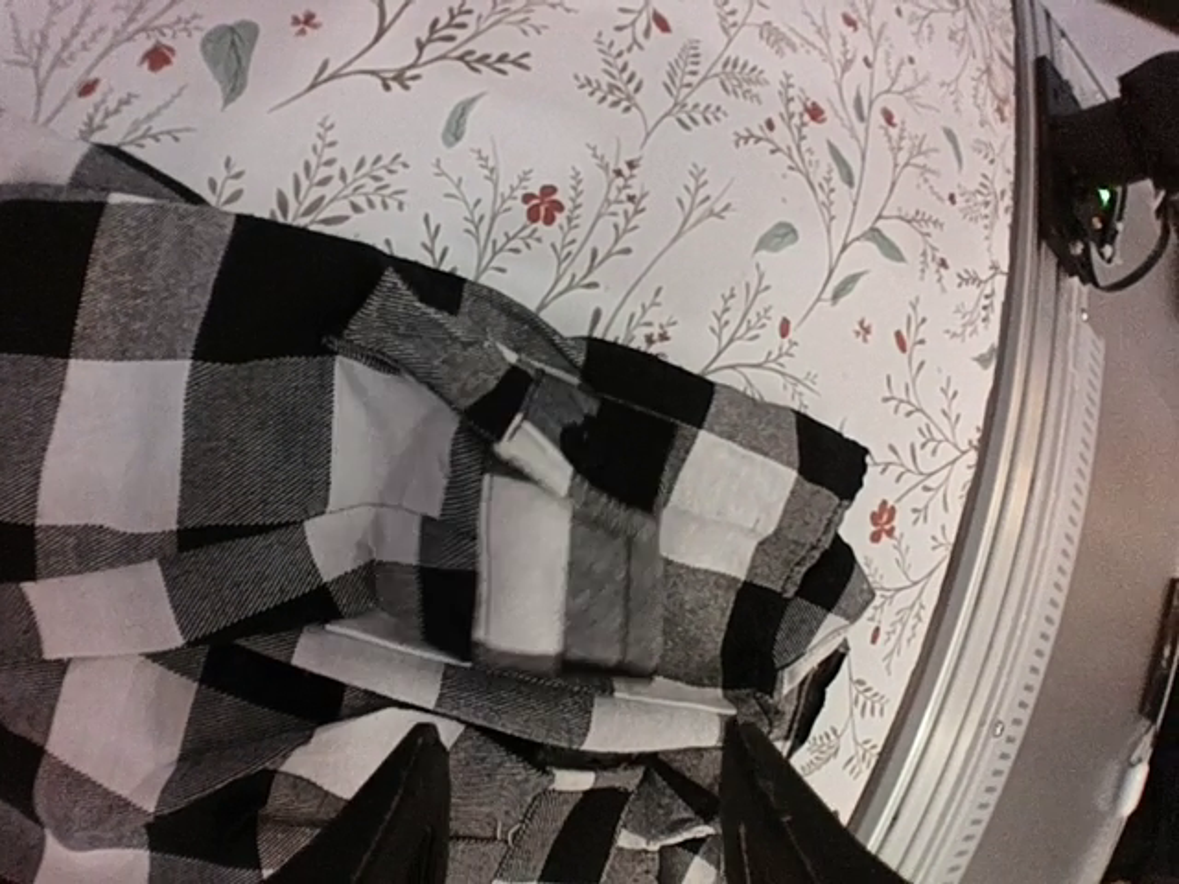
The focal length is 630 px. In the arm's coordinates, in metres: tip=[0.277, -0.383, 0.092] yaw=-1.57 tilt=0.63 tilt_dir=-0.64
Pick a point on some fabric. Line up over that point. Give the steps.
Fabric: at (284, 431)
Spot straight below the gripper: (499, 662)
Offset right in the image ≈ -0.049 m
Offset up in the image ≈ 0.054 m
Image right, in the arm's axes = (cos(yaw), sin(yaw)) = (cos(-1.57), sin(-1.57)) = (0.001, -1.000)
Image up, in the arm's axes = (-sin(yaw), cos(yaw)) = (1.000, 0.001)
Move = offset right × image right + offset up × image up = -0.049 × (0.001, -1.000) + 0.054 × (1.000, 0.001) = (0.054, 0.049) m
New position = tip + move = (0.277, -0.383) + (0.054, 0.049) = (0.331, -0.334) m
Length of the move = √(0.054² + 0.049²) = 0.073 m
Lined up to begin with (within 0.02 m)? 0.073 ≥ 0.02, so no
